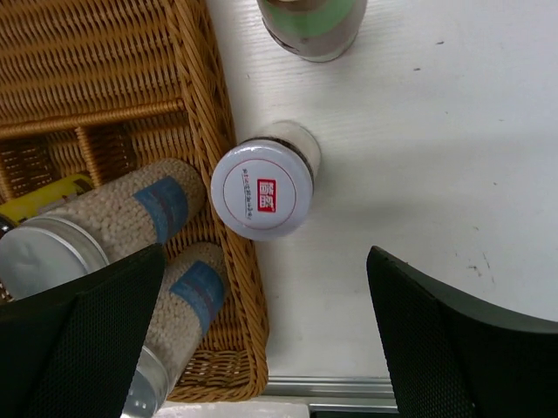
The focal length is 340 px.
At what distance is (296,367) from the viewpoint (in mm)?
375

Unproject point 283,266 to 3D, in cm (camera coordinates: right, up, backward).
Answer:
(0.4, -5.1, -33.0)

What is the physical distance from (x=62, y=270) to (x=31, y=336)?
0.374 feet

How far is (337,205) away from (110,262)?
0.615 ft

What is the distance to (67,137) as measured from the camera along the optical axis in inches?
12.20

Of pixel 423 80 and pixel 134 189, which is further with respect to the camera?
pixel 423 80

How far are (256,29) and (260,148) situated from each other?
12.0 cm

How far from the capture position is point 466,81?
0.811 ft

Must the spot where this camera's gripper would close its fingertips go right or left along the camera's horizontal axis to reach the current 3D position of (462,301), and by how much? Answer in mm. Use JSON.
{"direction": "right", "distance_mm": 53}

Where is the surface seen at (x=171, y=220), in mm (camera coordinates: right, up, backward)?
(-76, -5, -242)

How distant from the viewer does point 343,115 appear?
0.887ft

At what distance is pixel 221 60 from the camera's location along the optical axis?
0.265m

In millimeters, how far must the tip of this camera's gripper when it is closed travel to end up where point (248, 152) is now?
72

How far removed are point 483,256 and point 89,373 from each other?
1.000ft

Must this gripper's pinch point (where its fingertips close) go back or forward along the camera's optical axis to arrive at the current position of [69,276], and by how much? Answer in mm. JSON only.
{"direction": "forward", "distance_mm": 21}

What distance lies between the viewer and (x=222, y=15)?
0.258 m

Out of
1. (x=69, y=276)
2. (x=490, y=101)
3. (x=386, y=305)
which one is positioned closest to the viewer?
(x=386, y=305)

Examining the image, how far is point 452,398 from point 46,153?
36.4 cm

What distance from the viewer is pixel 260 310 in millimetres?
316

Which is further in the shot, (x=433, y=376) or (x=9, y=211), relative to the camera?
(x=9, y=211)

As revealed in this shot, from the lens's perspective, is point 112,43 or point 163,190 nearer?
point 163,190

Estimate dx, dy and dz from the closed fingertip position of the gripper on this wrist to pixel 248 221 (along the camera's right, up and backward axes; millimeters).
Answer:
(-13, 12, -63)

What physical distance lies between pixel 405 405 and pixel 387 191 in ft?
0.674

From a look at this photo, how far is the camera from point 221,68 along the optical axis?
266 mm

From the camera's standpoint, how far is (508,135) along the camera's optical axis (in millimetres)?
256

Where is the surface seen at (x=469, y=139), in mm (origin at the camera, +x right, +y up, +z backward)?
(147, 57, -261)

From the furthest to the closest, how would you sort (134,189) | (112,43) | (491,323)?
(112,43) → (134,189) → (491,323)
